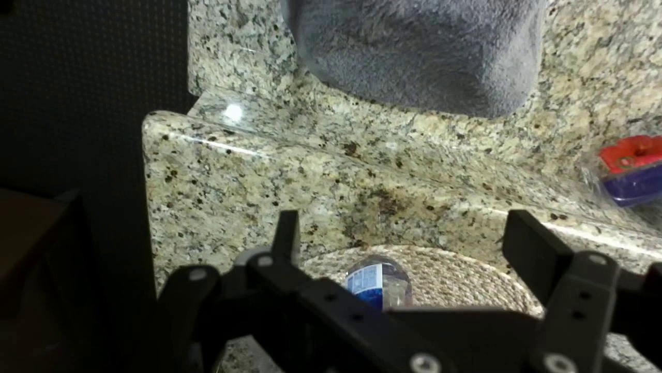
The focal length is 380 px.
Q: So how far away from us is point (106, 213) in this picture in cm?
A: 159.2 cm.
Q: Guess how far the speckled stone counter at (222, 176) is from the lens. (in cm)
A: 36.9 cm.
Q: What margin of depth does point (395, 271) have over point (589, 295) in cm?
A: 30.8 cm.
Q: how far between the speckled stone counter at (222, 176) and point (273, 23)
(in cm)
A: 16.6 cm.
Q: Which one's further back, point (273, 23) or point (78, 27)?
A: Point (78, 27).
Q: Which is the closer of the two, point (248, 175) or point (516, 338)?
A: Point (516, 338).
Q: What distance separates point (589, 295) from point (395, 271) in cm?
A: 31.5 cm.
